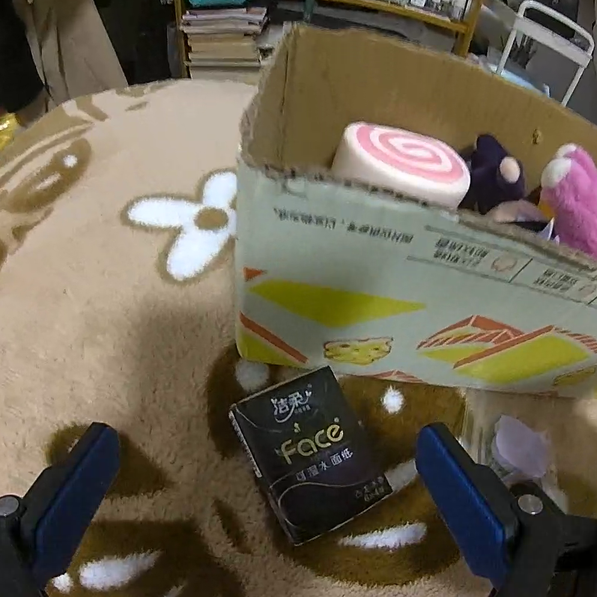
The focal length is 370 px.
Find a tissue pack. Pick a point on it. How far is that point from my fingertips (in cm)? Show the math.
Where the fingertips would meet: pixel (267, 418), depth ≈ 13.1 cm
Tissue pack: pixel (311, 463), depth ≈ 13.9 cm
Forward = object depth - fingertip depth = 13.9 - 13.1 = 0.8 cm
Right of the fingertips ≈ 1.7 cm
Down from the fingertips ≈ 2.2 cm
Straight-line distance = √(forward² + right² + down²) = √(0.8² + 1.7² + 2.2²) = 2.9 cm
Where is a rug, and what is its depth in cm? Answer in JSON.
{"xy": [62, 303], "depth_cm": 18.9}
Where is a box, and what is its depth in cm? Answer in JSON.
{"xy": [423, 314], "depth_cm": 11.6}
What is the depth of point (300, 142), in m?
0.212
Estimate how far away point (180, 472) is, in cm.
15.0
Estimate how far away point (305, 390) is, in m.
0.152
